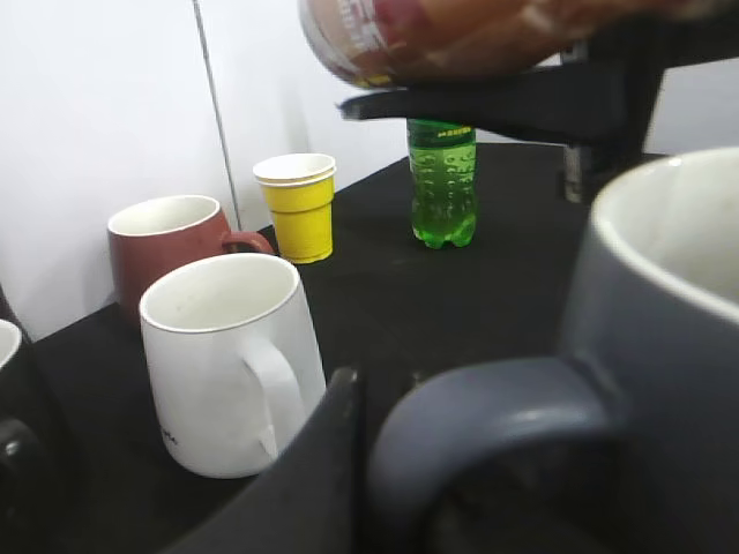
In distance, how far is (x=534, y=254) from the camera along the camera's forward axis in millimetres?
477

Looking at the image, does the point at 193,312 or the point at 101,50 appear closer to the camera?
the point at 193,312

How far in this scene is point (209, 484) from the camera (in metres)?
0.28

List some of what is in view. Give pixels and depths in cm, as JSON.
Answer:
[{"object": "yellow paper cup", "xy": [298, 207], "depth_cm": 48.6}, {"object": "brown-red mug", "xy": [168, 237], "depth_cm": 37.8}]

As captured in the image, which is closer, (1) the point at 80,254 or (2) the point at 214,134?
(1) the point at 80,254

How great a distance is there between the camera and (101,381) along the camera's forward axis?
1.198 feet

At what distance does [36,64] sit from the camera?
0.40 m

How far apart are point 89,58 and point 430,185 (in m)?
0.28

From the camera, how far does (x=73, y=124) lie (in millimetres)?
427

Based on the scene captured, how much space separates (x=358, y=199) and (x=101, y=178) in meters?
0.28

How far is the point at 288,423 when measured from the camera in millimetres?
239

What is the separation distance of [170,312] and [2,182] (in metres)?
0.19

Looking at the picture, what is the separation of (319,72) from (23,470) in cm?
51.5

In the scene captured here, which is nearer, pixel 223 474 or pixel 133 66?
pixel 223 474

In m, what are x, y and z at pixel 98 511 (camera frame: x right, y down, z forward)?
(-0.128, 0.120, 0.270)

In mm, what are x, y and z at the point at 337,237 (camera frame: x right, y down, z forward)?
(-31, -20, 549)

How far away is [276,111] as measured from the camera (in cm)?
59.5

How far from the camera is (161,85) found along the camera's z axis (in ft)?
1.58
